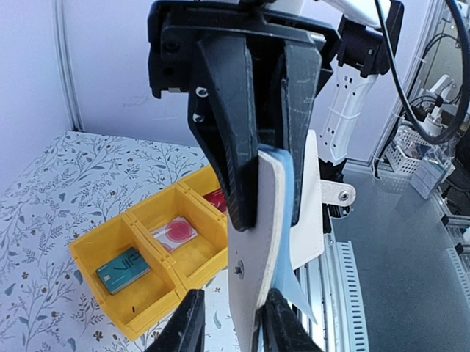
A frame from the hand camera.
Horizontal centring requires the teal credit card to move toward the right.
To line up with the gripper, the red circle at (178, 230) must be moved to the right in this image.
